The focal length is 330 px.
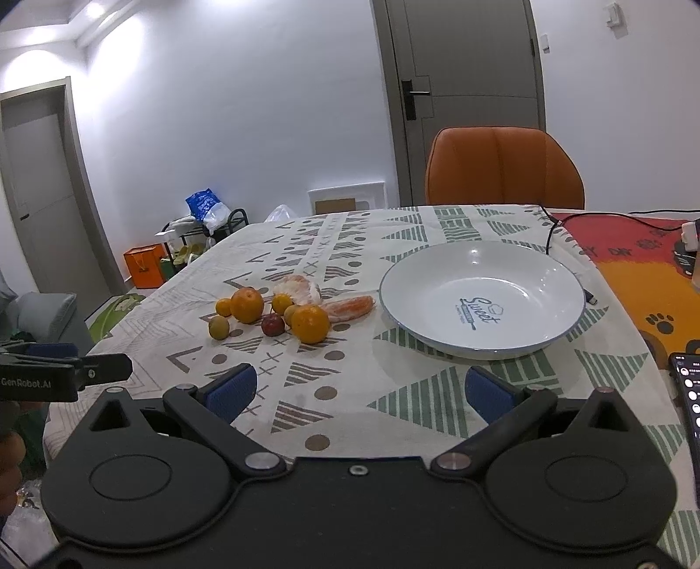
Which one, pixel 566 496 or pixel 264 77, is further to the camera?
pixel 264 77

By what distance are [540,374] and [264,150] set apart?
1.964 m

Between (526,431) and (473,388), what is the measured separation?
57 millimetres

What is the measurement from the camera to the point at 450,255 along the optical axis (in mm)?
384

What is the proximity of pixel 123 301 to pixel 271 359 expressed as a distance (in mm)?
2659

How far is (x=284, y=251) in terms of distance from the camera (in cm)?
54.7

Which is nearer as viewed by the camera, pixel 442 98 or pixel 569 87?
pixel 569 87

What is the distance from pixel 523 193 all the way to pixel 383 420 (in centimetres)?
84.0

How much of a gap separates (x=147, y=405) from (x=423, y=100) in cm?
184.2

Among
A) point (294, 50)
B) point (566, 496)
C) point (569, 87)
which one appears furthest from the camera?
point (294, 50)

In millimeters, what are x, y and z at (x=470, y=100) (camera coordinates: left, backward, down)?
(-602, -1486, -1018)

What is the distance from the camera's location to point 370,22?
1339 mm

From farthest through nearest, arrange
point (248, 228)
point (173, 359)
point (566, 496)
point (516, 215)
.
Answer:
point (248, 228) > point (516, 215) > point (173, 359) > point (566, 496)

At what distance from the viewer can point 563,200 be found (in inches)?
30.05

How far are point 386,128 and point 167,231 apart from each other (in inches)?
61.55

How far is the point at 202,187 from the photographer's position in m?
1.985

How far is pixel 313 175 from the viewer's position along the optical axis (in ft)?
6.068

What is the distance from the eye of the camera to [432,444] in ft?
0.667

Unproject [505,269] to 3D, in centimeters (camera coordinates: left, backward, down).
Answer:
(-17.2, -35.7, -2.2)

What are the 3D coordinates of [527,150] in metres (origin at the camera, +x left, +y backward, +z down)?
(-0.485, -0.790, -0.399)

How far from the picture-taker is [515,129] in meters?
0.814

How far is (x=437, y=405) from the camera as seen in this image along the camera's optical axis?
0.757 feet

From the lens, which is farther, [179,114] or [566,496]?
[179,114]
